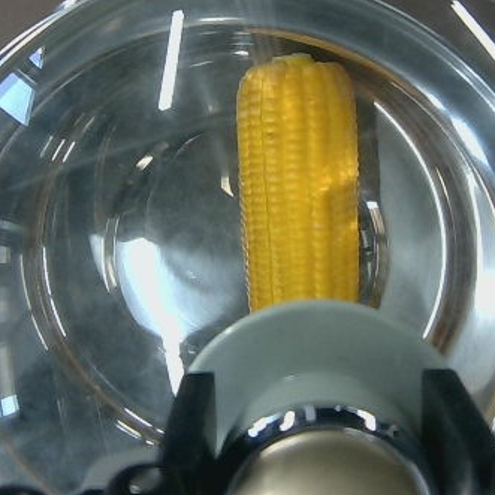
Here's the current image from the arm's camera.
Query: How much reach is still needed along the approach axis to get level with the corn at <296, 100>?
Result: Approximately 11.2 cm
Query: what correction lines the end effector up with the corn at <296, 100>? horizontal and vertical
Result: Left 0.0 cm; up 6.9 cm
